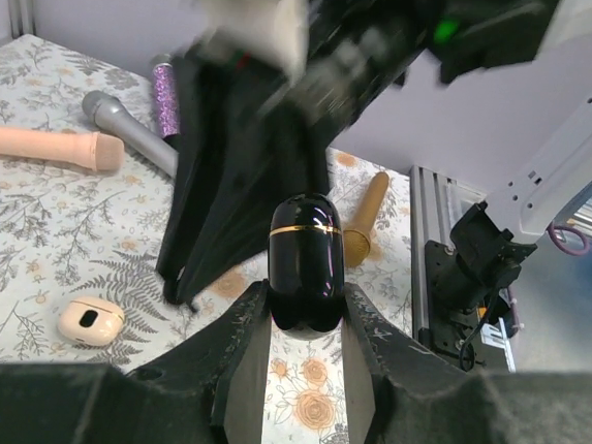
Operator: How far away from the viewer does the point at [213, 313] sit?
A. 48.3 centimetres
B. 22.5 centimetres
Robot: A
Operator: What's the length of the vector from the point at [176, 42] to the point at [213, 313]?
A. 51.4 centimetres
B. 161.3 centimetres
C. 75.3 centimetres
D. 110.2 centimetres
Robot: A
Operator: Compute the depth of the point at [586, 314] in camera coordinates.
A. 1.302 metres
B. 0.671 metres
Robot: B
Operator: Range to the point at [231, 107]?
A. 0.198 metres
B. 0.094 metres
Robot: A
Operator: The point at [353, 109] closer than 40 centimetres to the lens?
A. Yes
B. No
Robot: A
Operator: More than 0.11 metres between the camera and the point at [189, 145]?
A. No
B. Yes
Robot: B
